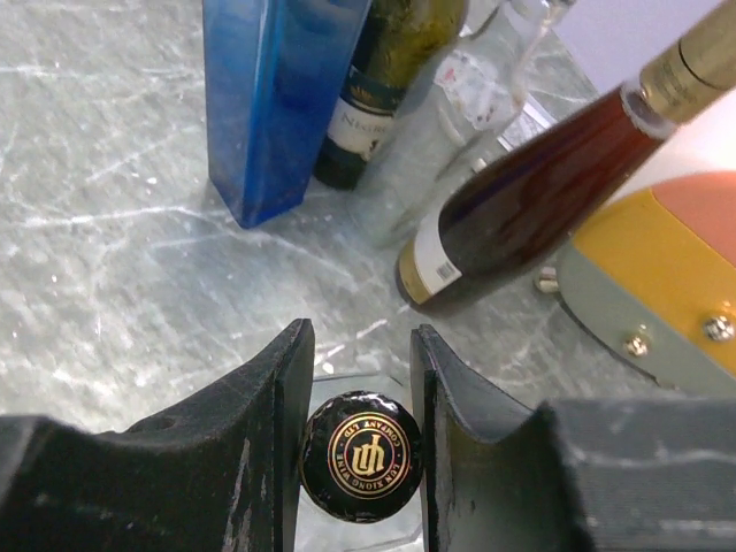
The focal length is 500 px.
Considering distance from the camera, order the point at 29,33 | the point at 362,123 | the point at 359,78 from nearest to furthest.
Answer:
the point at 359,78 → the point at 362,123 → the point at 29,33

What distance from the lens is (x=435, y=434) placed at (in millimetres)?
93

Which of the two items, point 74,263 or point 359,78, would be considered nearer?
point 359,78

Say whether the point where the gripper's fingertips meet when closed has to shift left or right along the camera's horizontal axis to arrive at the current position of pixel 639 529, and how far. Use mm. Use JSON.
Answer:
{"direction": "right", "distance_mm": 17}

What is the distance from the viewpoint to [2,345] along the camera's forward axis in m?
0.341

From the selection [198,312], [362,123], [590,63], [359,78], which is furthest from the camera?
[590,63]

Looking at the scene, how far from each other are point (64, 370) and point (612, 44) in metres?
0.615

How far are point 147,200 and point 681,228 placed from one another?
384 millimetres

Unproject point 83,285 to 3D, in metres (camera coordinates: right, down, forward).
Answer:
(-0.206, 0.007, 0.366)

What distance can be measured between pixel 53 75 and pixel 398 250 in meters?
0.317

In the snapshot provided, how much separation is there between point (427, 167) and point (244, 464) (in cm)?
27.3

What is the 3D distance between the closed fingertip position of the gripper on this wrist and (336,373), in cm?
25.4

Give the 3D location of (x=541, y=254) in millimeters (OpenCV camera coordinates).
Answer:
(105, -13, 299)

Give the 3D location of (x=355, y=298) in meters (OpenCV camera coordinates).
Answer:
(-0.010, 0.019, 0.419)

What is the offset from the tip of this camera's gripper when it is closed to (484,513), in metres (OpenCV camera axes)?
(0.014, 0.009, -0.093)

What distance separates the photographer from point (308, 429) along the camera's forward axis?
4.58 inches

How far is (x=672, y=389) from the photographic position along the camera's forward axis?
18.40 inches

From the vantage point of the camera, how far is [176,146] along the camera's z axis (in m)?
0.418

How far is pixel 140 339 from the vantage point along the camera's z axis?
14.36 inches

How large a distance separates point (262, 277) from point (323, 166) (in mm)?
105

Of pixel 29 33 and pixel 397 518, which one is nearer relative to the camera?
pixel 397 518

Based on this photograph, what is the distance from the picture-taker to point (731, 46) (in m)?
0.167

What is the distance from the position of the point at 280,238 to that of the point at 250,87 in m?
0.178

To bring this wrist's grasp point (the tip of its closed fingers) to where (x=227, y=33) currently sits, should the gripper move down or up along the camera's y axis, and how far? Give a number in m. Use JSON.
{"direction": "up", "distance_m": 0.135}

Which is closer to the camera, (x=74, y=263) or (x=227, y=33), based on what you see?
(x=227, y=33)

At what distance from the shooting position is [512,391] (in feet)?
1.415

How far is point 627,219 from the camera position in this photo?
1.082ft
